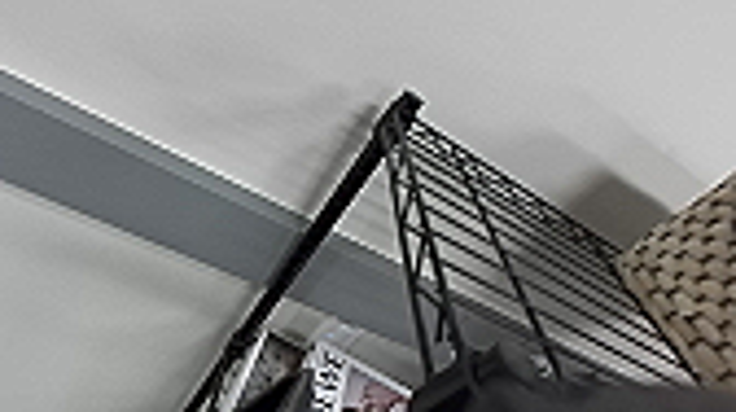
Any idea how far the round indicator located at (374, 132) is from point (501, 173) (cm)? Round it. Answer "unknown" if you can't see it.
unknown

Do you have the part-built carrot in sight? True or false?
false

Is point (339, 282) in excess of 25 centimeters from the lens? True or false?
true

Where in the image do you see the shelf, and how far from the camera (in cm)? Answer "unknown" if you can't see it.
(330, 221), 51 centimeters

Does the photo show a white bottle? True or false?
false

